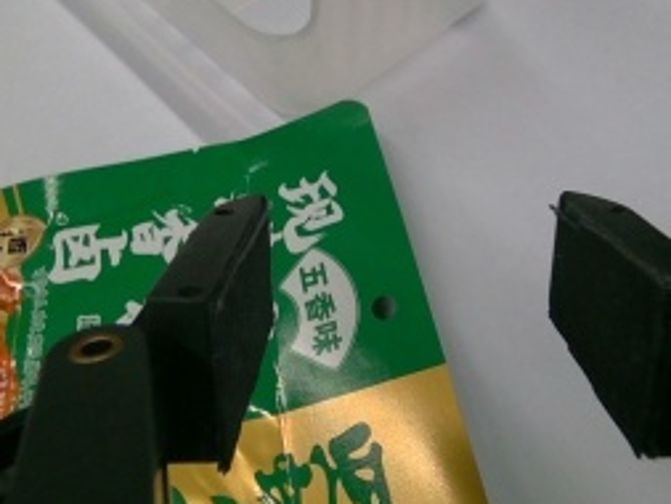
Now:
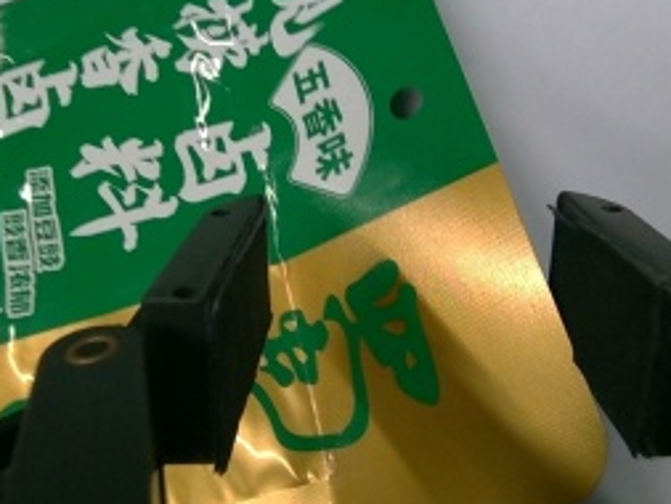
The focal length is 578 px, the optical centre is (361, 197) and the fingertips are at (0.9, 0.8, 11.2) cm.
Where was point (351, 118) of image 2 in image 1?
[342, 310]
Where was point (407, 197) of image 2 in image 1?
[380, 378]
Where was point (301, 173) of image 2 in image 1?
[300, 347]
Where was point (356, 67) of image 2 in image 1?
[348, 273]
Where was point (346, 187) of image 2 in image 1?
[334, 363]
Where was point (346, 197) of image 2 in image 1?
[334, 371]
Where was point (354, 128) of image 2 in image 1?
[343, 319]
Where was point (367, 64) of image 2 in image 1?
[356, 272]
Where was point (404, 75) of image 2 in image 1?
[383, 286]
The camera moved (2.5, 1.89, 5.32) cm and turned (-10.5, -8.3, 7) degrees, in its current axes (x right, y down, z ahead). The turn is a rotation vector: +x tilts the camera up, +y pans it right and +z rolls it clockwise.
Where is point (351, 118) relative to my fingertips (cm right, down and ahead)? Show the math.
Same point in image 1: (342, 310)
Lens distortion: small
With the camera's turn undone = (342, 310) rotated by (10.5, 8.3, -7) degrees = (433, 200)
Shift in x = 433 - 351 = 82 px
Pixels from centre = 433 - 361 = 72 px
Depth = (focal length * move right - pixels from centre * move ahead) / shift = (578 * 2.5 - 72 * 5.32) / 82 = (1445 - 383.04) / 82 = 1061.96 / 82 = 13.0 cm
Right of the camera = (x - centre x) * depth / focal length = (351 - 361) * 13.0 / 578 = -0.2 cm
Down from the camera = (y - centre y) * depth / focal length = (118 - 197) * 13.0 / 578 = -1.8 cm
Offset = (right, down, depth) - fingertips = (-0.2, -1.8, 13.0) - (0.9, 0.8, 11.2) = (-1.1, -2.6, 1.8) cm
Would closing now pinch that exact spot? no
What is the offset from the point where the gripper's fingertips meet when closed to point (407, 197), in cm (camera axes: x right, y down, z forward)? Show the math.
Same point in image 1: (380, 378)
Lens distortion: small
With the camera's turn undone = (380, 378) rotated by (10.5, 8.3, -7) degrees = (478, 260)
Shift in x = 478 - 407 = 71 px
Pixels from centre = 478 - 361 = 117 px
Depth = (focal length * move right - pixels from centre * move ahead) / shift = (578 * 2.5 - 117 * 5.32) / 71 = (1445 - 622.44) / 71 = 822.56 / 71 = 11.6 cm
Right of the camera = (x - centre x) * depth / focal length = (407 - 361) * 11.6 / 578 = 0.9 cm
Down from the camera = (y - centre y) * depth / focal length = (197 - 197) * 11.6 / 578 = 0.0 cm
Offset = (right, down, depth) - fingertips = (0.9, 0.0, 11.6) - (0.9, 0.8, 11.2) = (0.0, -0.8, 0.4) cm
Would closing now pinch that exact spot? maybe
